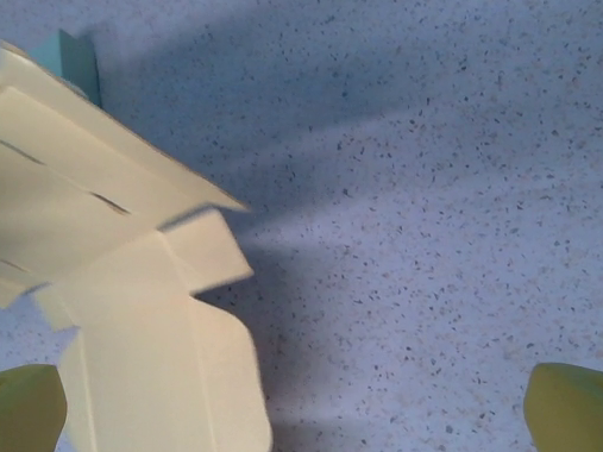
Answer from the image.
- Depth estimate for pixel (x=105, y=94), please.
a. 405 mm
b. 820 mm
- a.
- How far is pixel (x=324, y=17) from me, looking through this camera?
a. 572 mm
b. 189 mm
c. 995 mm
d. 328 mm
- d.
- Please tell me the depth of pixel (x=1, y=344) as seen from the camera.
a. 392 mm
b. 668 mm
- a.
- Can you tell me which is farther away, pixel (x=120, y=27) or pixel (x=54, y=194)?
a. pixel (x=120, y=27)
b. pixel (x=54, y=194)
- a.
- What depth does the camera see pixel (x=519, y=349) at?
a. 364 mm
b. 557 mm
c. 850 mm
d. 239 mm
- d.
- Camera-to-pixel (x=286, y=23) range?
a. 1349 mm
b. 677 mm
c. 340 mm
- c.
